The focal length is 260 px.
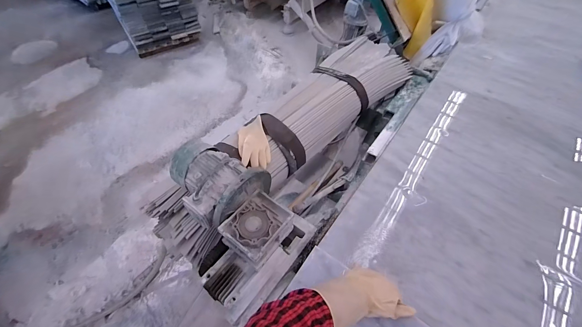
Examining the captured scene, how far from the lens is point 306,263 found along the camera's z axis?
59.5 centimetres

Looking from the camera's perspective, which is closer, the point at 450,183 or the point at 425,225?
the point at 425,225

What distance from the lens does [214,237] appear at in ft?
2.789

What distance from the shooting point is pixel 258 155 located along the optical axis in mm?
902

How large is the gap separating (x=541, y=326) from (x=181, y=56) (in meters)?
2.838

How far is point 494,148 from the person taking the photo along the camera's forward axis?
836 mm

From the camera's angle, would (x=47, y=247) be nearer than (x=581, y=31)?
Yes

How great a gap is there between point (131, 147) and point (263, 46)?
151.1cm

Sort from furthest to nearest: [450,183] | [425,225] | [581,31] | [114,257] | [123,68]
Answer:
[123,68] > [581,31] > [114,257] > [450,183] > [425,225]

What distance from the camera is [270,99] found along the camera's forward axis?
2045 mm

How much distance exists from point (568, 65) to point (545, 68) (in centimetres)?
8.0

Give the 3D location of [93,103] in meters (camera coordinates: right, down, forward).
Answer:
(-1.521, -0.466, 1.986)

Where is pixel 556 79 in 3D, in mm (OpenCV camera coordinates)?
(1253, -398, 1217)

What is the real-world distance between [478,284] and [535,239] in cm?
22.9

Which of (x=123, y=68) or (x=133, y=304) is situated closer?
(x=133, y=304)

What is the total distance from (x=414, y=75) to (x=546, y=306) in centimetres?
99.0

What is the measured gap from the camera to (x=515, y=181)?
2.626 feet

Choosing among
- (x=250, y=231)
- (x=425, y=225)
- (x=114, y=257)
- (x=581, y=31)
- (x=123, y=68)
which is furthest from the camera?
(x=123, y=68)

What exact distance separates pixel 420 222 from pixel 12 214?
6.620ft

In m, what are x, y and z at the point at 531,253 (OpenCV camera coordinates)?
(0.610, 0.228, 0.654)

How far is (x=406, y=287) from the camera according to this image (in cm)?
58.6

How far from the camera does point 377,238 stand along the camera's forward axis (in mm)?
657

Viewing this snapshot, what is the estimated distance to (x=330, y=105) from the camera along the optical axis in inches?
40.23
